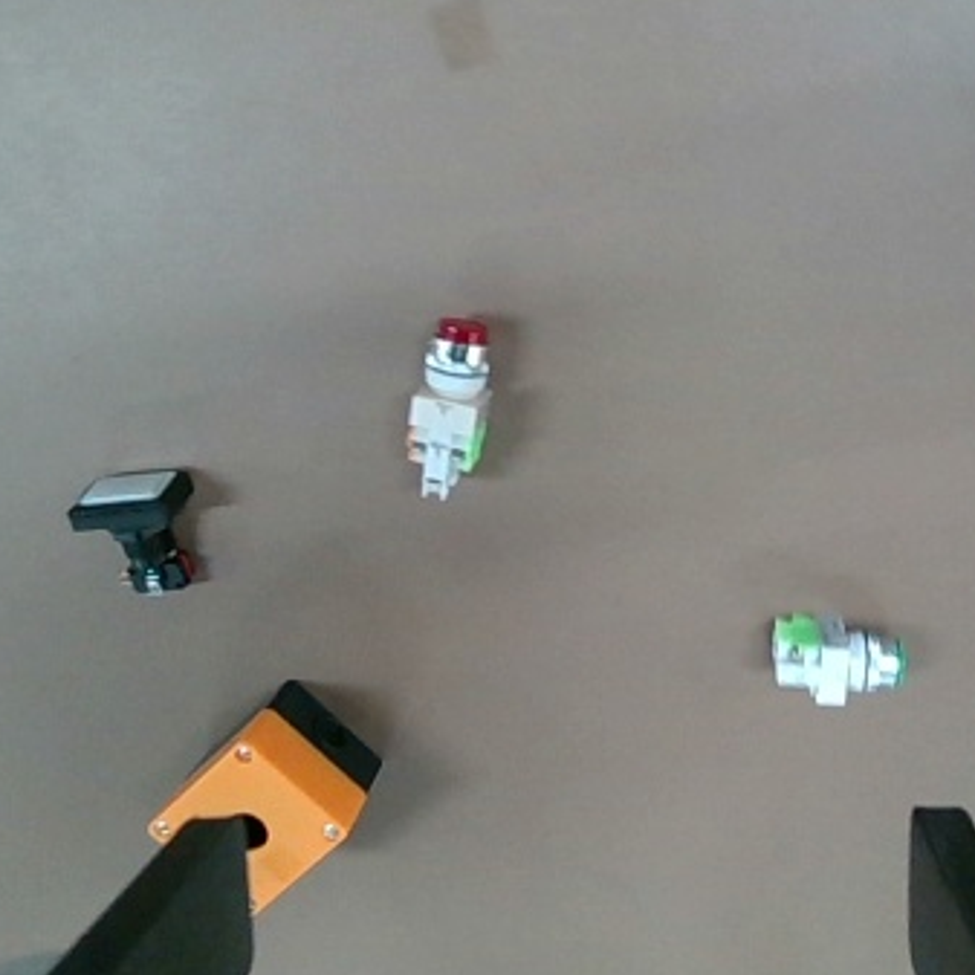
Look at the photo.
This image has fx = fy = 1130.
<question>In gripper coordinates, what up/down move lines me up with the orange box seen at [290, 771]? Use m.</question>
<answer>0.146 metres down</answer>
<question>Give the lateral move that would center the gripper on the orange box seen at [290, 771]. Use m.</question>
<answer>0.170 metres left</answer>
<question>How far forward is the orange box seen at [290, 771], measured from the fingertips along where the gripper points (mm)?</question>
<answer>372 millimetres</answer>
